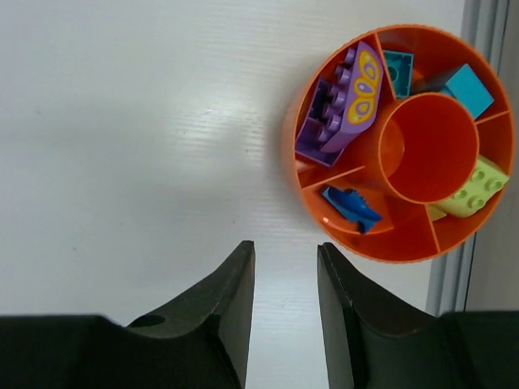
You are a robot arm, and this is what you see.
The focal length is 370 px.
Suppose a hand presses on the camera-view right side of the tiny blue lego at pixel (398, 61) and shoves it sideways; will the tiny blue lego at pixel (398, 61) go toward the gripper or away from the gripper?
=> toward the gripper
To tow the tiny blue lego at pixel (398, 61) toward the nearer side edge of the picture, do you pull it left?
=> no
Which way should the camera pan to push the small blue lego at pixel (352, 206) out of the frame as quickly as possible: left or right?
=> left
